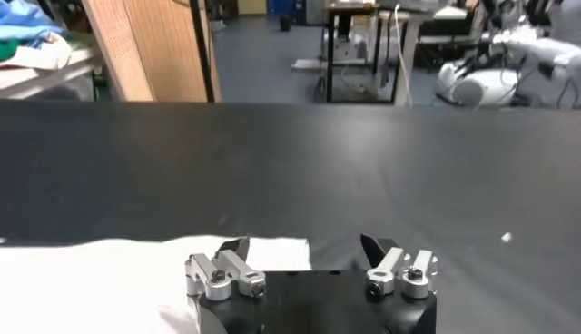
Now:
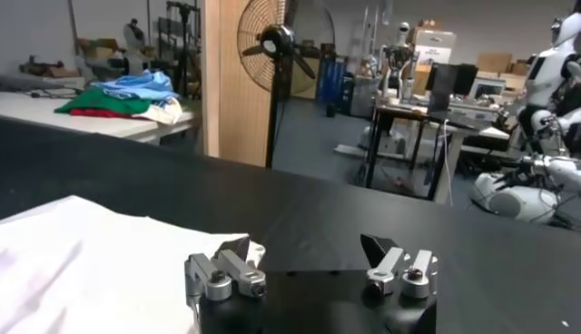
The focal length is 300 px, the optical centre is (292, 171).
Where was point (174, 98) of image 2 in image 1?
[56, 33]
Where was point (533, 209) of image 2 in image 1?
[494, 92]
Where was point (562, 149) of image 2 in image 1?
[522, 18]
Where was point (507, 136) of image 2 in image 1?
[463, 15]
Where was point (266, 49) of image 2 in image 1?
out of view
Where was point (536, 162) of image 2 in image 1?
[494, 39]
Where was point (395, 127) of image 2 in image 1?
[354, 30]
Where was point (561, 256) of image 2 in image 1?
[510, 144]
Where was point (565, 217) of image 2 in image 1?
[524, 94]
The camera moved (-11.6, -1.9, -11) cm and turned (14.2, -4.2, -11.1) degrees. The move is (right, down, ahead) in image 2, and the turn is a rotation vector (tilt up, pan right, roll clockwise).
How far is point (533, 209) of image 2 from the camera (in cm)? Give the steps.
In image 1: (494, 92)
Lens distortion: small
Corrected for the turn = (494, 92) rotated by (-14.2, 4.2, 11.1) degrees = (528, 209)
Shift in x = 528 − 533 = -5 px, too small to triangulate
Estimated depth ≈ 220.9 cm
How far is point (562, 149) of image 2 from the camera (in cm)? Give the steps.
In image 1: (522, 18)
Lens distortion: small
Corrected for the turn = (522, 18) rotated by (-14.2, 4.2, 11.1) degrees = (558, 143)
Shift in y = 143 − 149 = -6 px, too small to triangulate
Estimated depth ≈ 207.2 cm
